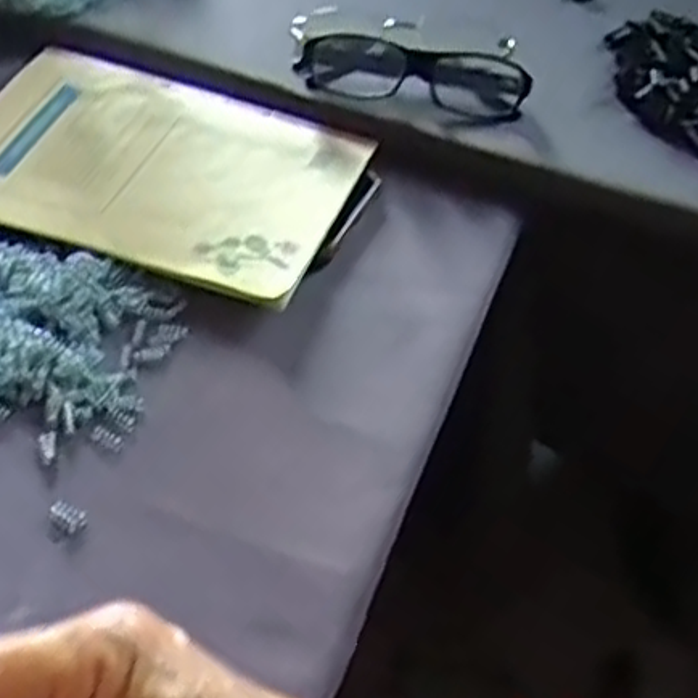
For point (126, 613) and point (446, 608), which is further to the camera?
point (446, 608)

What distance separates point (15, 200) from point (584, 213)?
1.011ft

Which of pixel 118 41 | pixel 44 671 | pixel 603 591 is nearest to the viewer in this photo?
pixel 44 671

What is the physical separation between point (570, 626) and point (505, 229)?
1.398 ft

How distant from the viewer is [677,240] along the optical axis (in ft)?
1.742

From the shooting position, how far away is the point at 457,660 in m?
0.865

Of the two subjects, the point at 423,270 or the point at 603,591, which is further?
the point at 603,591

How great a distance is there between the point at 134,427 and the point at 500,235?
222mm

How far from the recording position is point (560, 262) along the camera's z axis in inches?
23.84

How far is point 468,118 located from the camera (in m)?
0.575

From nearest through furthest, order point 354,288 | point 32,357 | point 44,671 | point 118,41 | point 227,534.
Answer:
point 44,671, point 227,534, point 32,357, point 354,288, point 118,41

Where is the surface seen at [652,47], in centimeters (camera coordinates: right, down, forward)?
(19.0, -18.9, 62.6)

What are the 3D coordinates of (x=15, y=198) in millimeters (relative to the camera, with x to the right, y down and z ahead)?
(-171, -77, 501)

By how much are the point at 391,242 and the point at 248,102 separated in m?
0.134

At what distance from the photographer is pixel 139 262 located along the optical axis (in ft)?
1.554

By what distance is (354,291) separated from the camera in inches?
19.53

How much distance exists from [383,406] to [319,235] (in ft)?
0.363

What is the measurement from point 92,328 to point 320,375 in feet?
0.354

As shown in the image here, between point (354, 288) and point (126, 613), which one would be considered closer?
point (126, 613)

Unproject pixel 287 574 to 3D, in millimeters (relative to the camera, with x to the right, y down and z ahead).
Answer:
(-24, 88, 378)

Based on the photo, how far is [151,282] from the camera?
47.3 centimetres

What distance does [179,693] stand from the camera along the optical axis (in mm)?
259

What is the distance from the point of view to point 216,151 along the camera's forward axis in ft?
1.733
